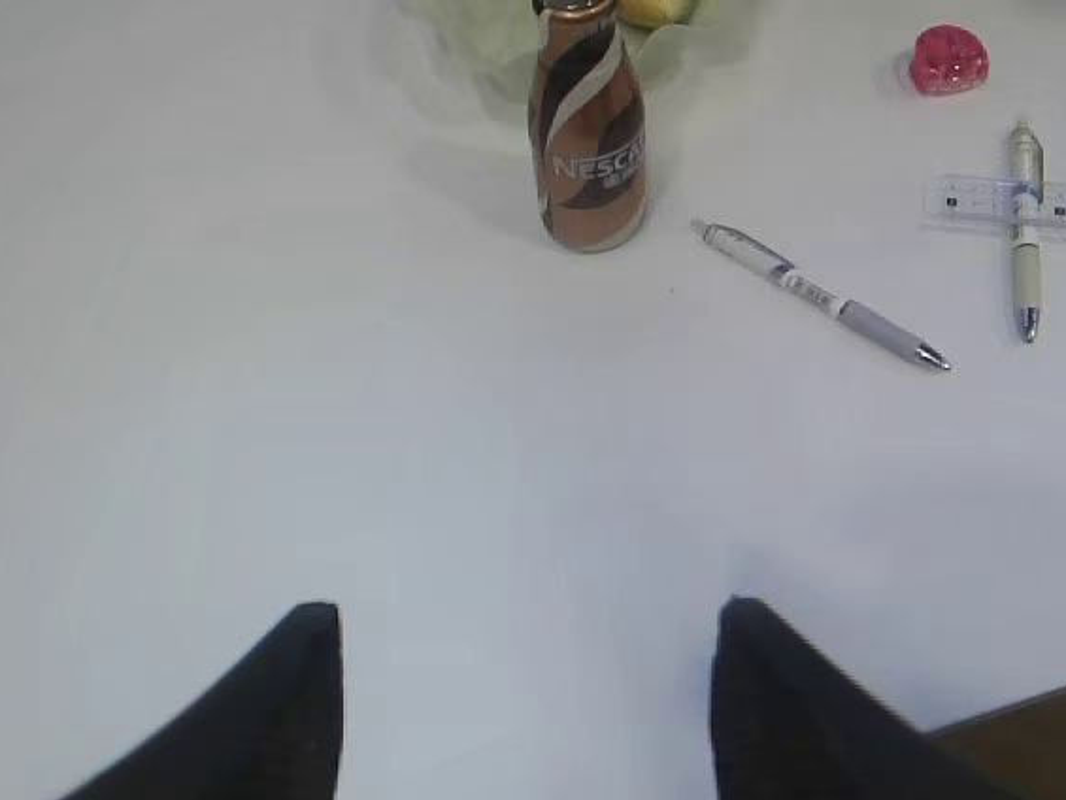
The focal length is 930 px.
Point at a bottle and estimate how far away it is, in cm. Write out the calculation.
Position in the image: (585, 102)
Edge pixels: (529, 127), (644, 124)
Apparent size = √((644 − 529)² + (127 − 124)²) = 115 px
Actual size ≈ 5.5 cm
Depth = focal length × actual size / apparent size = 930 × 5.5 / 115 = 44.5 cm
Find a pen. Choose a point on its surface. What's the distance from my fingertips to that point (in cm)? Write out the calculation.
Where the fingertips would meet: pixel (525, 667), depth ≈ 12.0 cm
Pen: pixel (719, 236), depth ≈ 48.6 cm
Forward = object depth − fingertip depth = 48.6 − 12.0 = 36.6 cm
Right of the fingertips ≈ 10.8 cm
Down from the fingertips ≈ -12.9 cm
Straight-line distance = √(forward² + right² + down²) = √(36.6² + 10.8² + (-12.9)²) = 40.3 cm
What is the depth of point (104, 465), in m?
0.47
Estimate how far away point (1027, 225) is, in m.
0.46
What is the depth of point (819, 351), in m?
0.45
